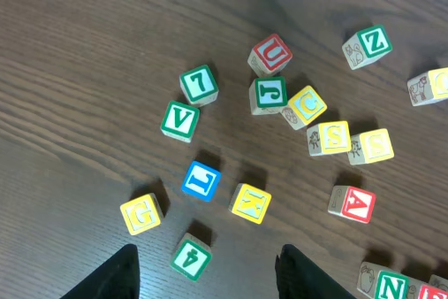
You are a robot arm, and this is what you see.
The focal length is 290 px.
open gripper how much for the yellow cube @ 250,199? Use cm.

3.3 centimetres

How far is the yellow cube @ 250,199 away from the red-faced cube @ 352,200? Use cm.

9.9 centimetres

What's the camera's distance to the red-faced cube @ 352,200? Use cm.

27.4 centimetres

